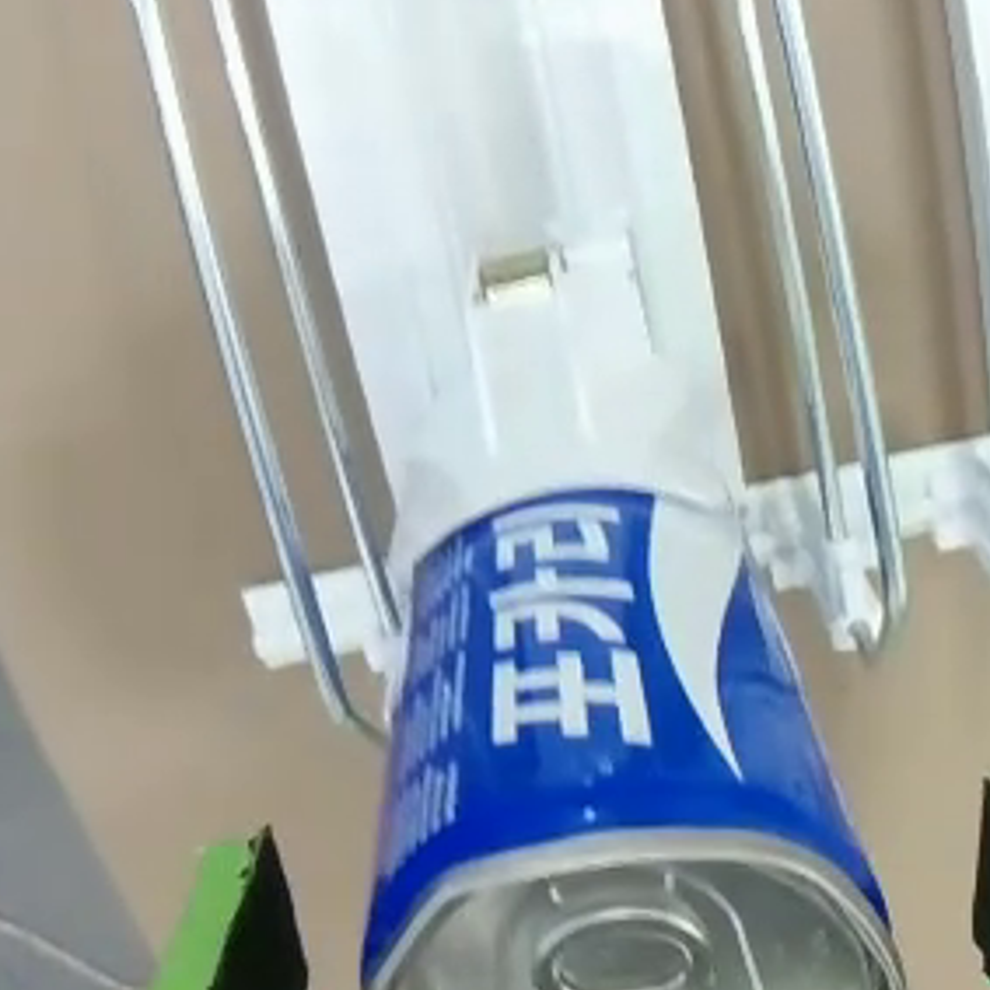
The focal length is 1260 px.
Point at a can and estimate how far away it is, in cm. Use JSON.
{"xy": [638, 988], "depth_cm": 10.9}
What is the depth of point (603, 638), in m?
0.130
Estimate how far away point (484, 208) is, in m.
0.215
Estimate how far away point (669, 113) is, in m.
0.209
